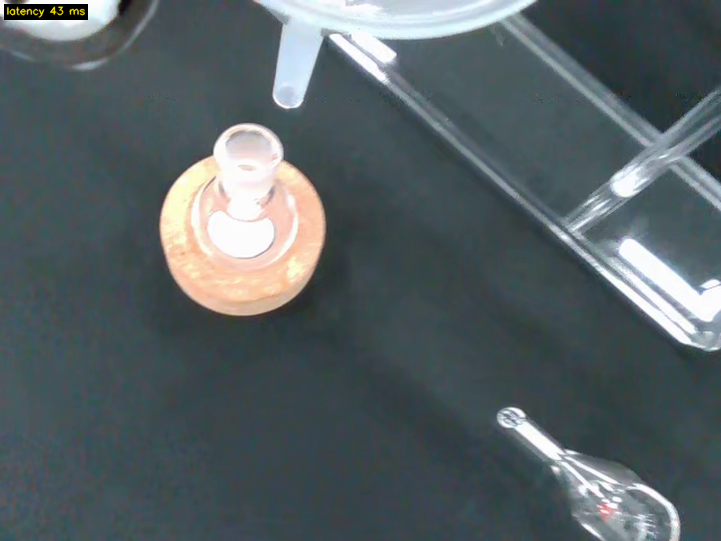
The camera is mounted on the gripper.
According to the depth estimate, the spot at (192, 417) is 13.2 in from the camera.
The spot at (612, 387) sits 15.1 in from the camera.
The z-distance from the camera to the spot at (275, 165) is 11.4 in.
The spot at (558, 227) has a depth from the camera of 16.0 in.
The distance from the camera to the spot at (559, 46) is 17.7 in.
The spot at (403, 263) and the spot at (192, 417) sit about 5.4 in from each other.
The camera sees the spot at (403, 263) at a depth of 15.0 in.
